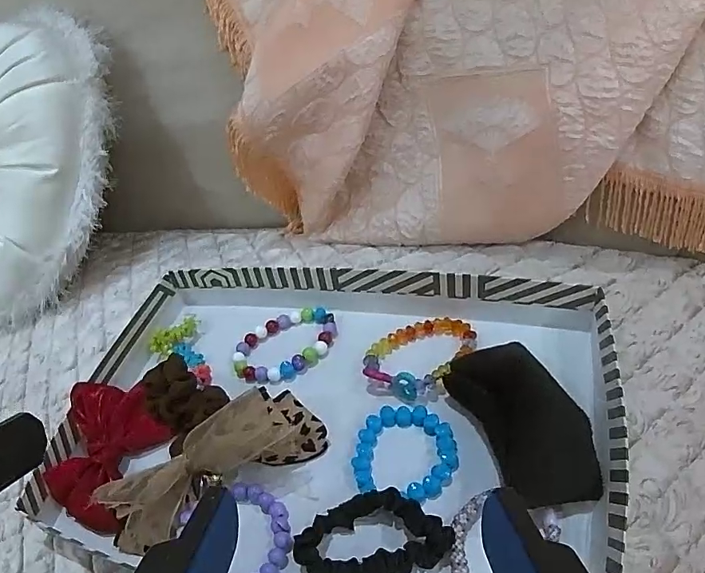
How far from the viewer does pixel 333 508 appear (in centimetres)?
23.0

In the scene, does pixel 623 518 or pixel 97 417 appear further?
pixel 97 417

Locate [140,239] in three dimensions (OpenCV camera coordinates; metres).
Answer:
(-0.254, -0.064, 0.558)

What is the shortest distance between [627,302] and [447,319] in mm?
138

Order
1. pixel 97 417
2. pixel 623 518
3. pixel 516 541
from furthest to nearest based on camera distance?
pixel 97 417, pixel 623 518, pixel 516 541

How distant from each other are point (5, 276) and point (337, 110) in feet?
1.20

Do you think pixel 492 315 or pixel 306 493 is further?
pixel 492 315

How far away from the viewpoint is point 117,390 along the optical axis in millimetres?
303

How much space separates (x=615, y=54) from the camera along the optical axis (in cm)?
27.6

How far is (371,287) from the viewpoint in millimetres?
340

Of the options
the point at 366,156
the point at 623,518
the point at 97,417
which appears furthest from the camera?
the point at 366,156

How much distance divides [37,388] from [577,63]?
1.644ft

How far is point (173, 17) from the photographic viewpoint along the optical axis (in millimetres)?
426

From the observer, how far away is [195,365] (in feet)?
1.10

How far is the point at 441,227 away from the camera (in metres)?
0.40

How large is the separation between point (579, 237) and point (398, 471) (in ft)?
0.82

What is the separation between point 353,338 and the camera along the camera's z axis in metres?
0.34

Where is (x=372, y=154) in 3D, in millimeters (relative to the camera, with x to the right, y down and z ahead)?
(16, -111, 404)

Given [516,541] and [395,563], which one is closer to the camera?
[516,541]

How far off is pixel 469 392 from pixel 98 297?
1.266ft

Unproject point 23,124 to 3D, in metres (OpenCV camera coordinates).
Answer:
(-0.319, -0.175, 0.391)

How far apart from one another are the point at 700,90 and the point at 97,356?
519 mm

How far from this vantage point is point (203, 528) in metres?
0.09
